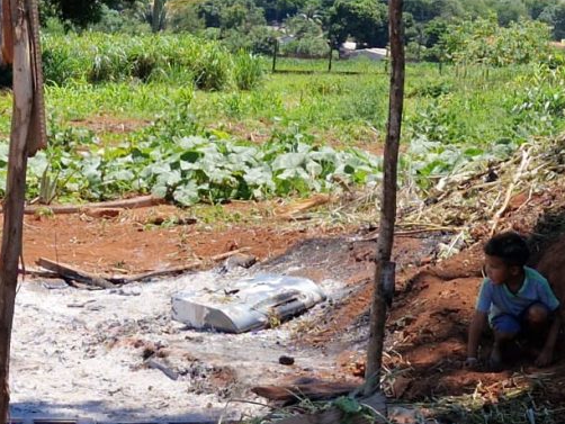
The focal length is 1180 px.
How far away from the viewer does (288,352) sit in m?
7.50

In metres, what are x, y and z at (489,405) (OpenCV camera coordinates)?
(1.00, 0.94, 5.66)

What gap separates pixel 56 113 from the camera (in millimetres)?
16645

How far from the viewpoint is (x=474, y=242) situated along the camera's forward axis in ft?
27.0

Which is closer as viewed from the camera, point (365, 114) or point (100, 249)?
point (100, 249)

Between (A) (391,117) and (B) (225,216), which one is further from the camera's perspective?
(B) (225,216)

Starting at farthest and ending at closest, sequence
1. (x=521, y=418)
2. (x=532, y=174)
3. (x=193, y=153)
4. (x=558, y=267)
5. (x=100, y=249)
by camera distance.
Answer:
(x=193, y=153) → (x=100, y=249) → (x=532, y=174) → (x=558, y=267) → (x=521, y=418)

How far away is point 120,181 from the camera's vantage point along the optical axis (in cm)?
1202

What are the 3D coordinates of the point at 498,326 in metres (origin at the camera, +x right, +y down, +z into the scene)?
(1.17, 0.62, 6.35)

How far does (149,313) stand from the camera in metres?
8.38

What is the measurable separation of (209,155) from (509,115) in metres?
5.09

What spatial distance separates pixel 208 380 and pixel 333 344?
110 centimetres

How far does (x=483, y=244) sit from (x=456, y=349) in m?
1.45

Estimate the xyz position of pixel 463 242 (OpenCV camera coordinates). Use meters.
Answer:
(1.27, 0.21, 8.25)

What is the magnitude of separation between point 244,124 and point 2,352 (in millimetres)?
12550

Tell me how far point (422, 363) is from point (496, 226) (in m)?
1.72

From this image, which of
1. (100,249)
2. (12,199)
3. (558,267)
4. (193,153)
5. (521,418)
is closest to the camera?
(12,199)

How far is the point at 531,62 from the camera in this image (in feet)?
74.0

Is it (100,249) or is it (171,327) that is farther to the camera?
(100,249)

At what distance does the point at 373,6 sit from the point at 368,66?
1520 centimetres

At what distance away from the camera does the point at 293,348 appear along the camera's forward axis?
25.0ft

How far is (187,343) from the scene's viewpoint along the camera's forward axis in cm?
753

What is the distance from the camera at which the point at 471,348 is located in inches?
252
